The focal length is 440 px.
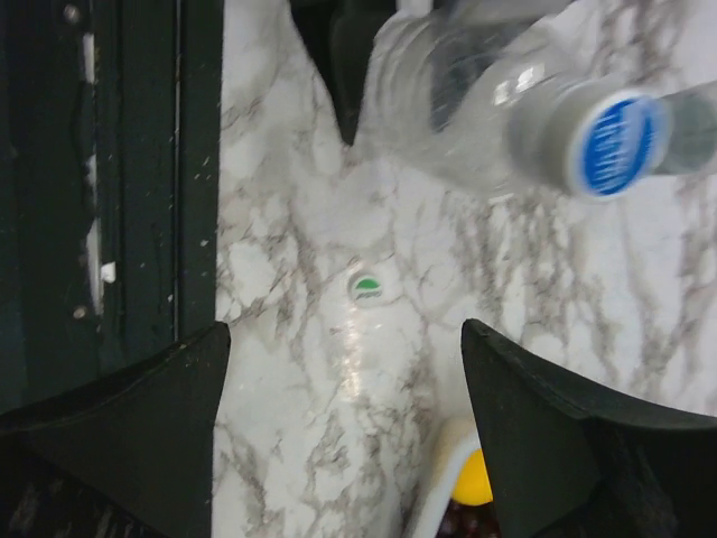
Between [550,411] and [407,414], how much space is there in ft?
1.279

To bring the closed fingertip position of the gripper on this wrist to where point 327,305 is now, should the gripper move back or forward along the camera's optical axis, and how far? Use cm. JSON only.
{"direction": "forward", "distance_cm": 26.8}

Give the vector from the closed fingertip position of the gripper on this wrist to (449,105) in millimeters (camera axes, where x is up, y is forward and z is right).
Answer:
(78, 5, 37)

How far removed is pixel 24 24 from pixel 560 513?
0.463m

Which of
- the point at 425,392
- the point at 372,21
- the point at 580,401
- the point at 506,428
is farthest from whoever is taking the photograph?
the point at 425,392

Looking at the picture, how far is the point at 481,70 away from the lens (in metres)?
0.139

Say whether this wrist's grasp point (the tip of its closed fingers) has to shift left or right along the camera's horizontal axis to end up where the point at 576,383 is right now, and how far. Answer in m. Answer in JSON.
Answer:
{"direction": "right", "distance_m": 0.050}

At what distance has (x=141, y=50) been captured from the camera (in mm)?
360

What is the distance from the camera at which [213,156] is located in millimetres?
386

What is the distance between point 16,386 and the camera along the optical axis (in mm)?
380

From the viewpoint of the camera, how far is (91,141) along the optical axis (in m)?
0.361

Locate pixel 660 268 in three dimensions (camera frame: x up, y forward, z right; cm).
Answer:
(0.3, 47.0, 32.3)

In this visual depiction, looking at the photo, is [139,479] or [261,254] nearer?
[139,479]

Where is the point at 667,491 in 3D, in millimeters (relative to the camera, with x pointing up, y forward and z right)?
(-27, 53, 37)

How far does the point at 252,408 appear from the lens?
0.421 m

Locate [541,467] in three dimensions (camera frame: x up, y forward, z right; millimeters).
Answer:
(-37, 82, 34)

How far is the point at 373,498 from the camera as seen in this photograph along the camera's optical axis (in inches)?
17.99

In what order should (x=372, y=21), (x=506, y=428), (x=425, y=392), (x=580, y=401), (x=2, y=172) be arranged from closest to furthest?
(x=580, y=401)
(x=506, y=428)
(x=372, y=21)
(x=2, y=172)
(x=425, y=392)

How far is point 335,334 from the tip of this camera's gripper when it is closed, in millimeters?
278

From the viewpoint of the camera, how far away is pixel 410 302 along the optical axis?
1.411 feet

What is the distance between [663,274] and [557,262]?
13.0cm

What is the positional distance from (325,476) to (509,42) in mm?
425

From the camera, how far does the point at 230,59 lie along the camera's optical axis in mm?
370

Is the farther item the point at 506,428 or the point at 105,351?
the point at 105,351

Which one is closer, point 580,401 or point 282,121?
point 580,401

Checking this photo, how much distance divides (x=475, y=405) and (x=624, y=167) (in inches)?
3.04

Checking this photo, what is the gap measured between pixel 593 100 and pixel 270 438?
40.8cm
